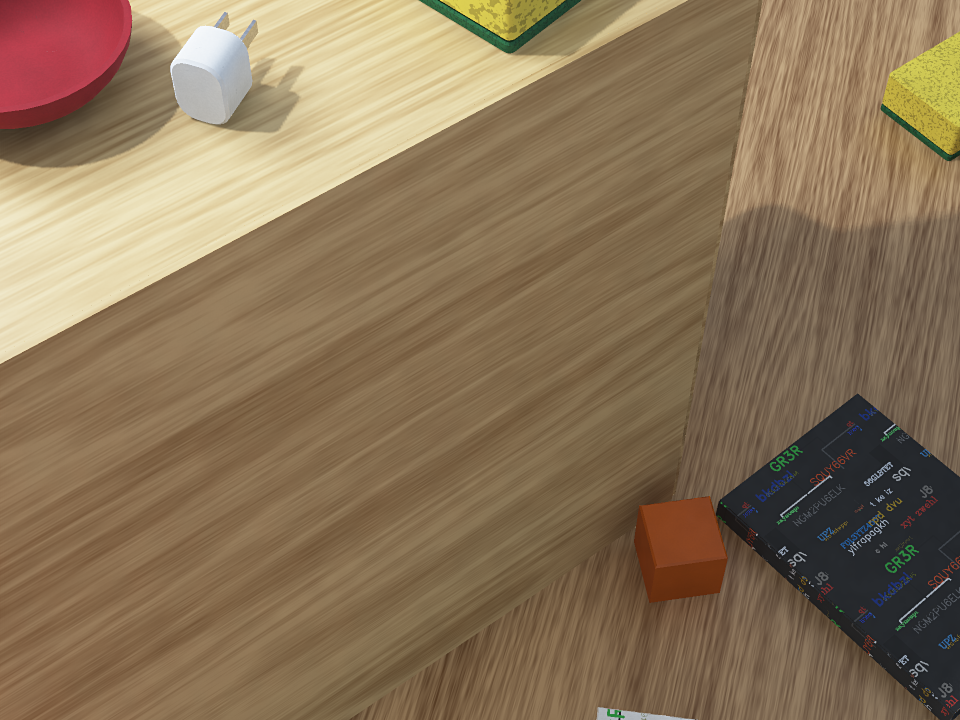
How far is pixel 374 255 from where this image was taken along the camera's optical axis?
0.675 metres

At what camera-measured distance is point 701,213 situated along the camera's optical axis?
0.827 m

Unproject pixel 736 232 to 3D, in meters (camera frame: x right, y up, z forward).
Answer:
(0.188, 0.093, 1.202)

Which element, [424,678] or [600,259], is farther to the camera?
[424,678]

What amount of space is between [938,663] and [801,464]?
155 mm

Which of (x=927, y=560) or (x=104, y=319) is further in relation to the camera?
(x=927, y=560)

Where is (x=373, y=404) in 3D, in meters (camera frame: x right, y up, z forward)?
(-0.049, -0.020, 0.751)

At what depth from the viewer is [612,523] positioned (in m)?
1.021

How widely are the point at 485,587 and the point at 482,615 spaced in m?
0.032

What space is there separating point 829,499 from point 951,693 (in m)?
0.145

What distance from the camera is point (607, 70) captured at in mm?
692

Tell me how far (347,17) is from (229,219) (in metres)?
0.121

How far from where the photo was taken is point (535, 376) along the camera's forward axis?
83.1cm

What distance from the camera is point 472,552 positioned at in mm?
922

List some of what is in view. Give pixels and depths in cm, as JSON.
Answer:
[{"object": "cube", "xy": [680, 549], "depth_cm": 98.7}]

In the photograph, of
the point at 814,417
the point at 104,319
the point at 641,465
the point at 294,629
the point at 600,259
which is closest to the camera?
the point at 104,319

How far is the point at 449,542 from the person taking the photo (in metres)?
0.895

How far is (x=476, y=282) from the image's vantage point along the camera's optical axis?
0.737 meters
